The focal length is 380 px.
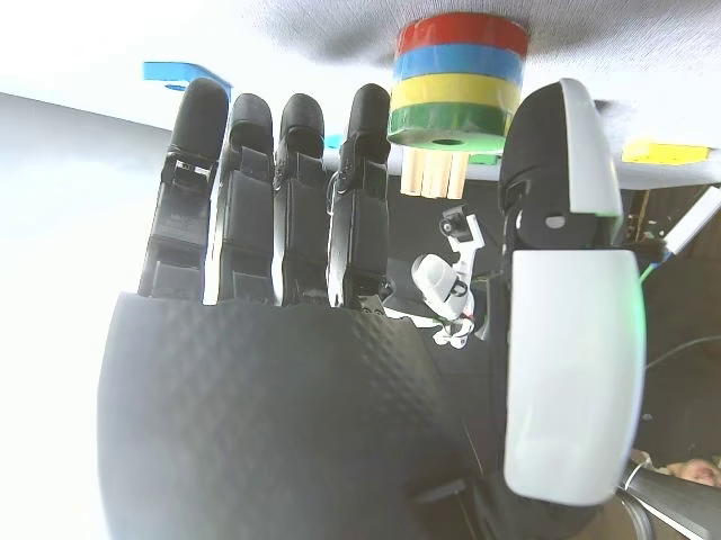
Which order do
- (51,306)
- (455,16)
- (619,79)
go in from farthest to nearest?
(51,306) → (619,79) → (455,16)

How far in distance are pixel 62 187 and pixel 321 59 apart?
304 millimetres

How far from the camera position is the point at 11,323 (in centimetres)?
30.7

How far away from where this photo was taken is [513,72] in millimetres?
111

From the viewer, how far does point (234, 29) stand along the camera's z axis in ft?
0.42

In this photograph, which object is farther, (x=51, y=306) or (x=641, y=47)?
(x=51, y=306)

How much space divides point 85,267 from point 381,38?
0.37 meters

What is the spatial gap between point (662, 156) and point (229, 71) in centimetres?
30.6

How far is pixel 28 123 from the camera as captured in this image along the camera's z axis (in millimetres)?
282

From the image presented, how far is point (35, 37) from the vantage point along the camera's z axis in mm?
141

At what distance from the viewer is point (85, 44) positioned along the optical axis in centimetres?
14.7

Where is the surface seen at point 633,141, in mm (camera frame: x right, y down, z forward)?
(189, -113, 264)

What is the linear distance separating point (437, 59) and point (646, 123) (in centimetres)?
17.7

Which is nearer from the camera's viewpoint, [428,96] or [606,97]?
[428,96]

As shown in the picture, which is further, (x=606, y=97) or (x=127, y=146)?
(x=127, y=146)

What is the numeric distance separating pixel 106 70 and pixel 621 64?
0.757 ft

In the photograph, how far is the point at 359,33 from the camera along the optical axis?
0.410 feet

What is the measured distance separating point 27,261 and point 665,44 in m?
0.44

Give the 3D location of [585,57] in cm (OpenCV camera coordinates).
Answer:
(7.7, -8.6, 13.1)

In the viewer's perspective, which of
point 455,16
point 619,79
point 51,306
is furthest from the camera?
point 51,306

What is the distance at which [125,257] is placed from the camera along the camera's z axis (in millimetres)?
404

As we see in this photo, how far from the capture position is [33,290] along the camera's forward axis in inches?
12.56

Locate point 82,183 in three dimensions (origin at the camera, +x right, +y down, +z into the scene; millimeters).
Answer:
(-267, -104, 338)
